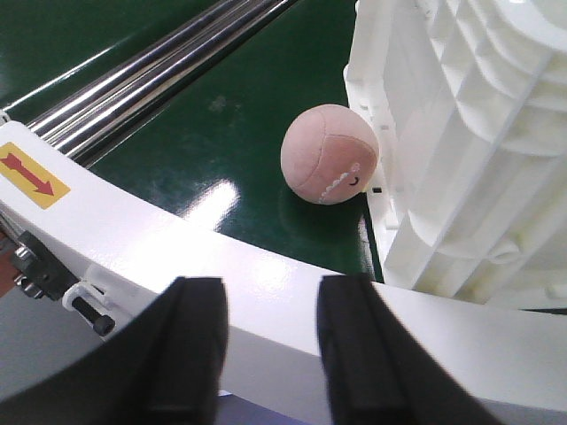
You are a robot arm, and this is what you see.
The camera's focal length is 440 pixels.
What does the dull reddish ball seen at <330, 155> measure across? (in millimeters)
Roughly 76 mm.

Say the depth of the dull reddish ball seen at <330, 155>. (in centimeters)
Roughly 32.8 cm.

